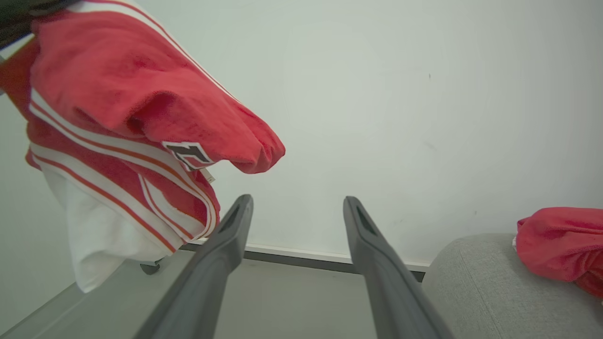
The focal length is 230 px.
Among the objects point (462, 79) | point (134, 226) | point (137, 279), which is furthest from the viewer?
point (137, 279)

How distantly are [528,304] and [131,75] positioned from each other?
0.43m

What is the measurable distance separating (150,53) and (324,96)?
497mm

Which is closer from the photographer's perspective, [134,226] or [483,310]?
[134,226]

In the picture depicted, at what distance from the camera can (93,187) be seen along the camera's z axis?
0.544 feet

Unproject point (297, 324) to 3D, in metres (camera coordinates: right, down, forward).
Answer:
(-0.009, 0.378, 0.635)

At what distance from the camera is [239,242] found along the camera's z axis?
0.09m

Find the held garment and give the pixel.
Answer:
(118, 94)

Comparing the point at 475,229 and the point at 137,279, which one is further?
the point at 137,279

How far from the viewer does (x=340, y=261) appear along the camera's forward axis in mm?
765

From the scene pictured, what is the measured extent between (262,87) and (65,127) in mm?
532

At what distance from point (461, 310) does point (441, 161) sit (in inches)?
14.60

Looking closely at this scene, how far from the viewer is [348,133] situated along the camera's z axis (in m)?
0.60

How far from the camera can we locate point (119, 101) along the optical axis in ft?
0.38

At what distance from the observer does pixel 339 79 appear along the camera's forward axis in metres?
0.56

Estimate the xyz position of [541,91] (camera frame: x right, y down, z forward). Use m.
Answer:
(0.501, -0.202, 0.454)

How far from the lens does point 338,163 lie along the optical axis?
2.103 feet

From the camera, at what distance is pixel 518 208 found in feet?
1.84
